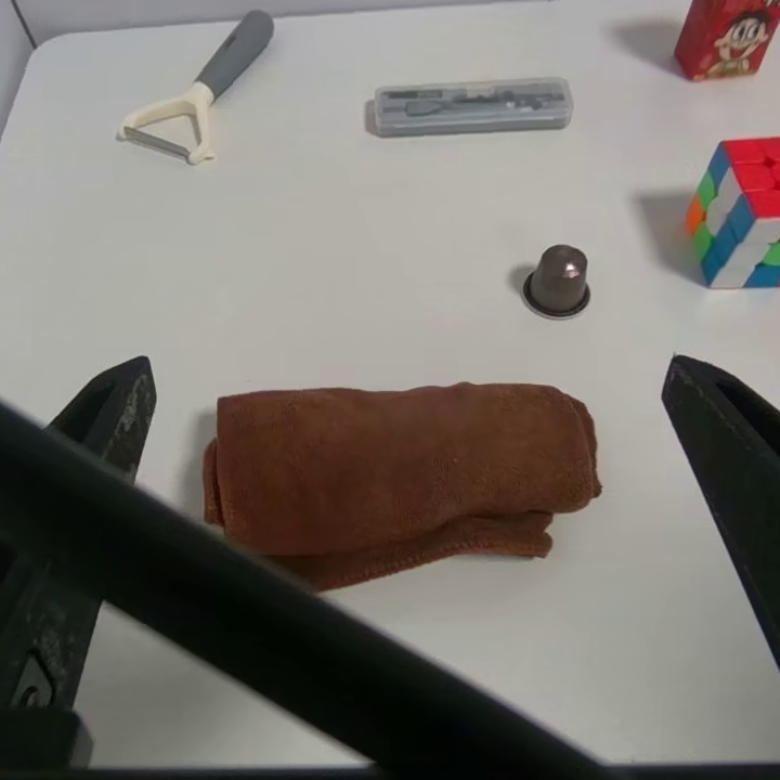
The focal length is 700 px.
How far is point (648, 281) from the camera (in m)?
0.382
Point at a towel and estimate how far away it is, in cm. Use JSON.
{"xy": [397, 472], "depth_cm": 28.3}
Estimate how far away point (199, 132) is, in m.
0.459
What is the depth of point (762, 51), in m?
0.453
